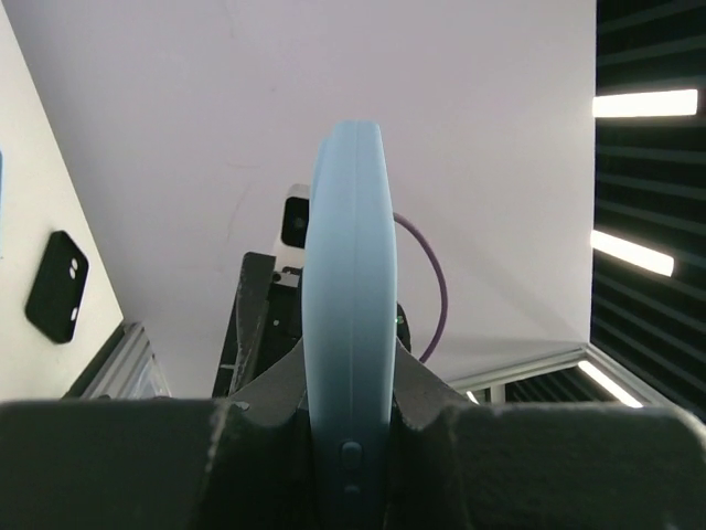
From the lens, the point at x=633, y=474 is about 3cm away.
The distance from the camera to the point at x=209, y=329 is 83cm.
The straight-line distance between the point at x=209, y=329 and the point at x=235, y=136 is 36cm.
Between the point at x=30, y=161 and the point at x=655, y=384, the distance is 249cm.
The point at x=633, y=474 and the point at x=193, y=489 sit about 3cm from each other.
The estimated depth of the point at x=30, y=161 from the camera is 56cm.
The point at x=655, y=384 has a depth from the camera of 206cm.
Looking through the camera, the point at x=235, y=136 is about 72cm away.
